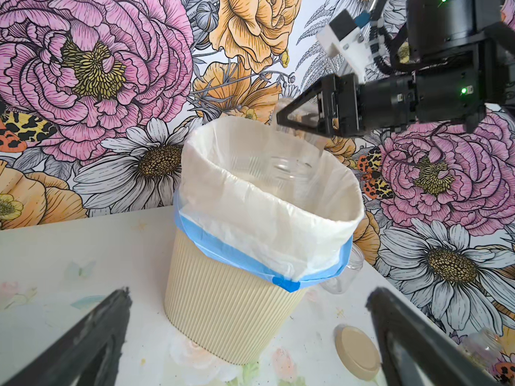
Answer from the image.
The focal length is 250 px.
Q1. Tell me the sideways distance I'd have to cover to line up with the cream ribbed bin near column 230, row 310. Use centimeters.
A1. left by 3.2

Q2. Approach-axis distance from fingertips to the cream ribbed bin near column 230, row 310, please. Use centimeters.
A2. 15.8

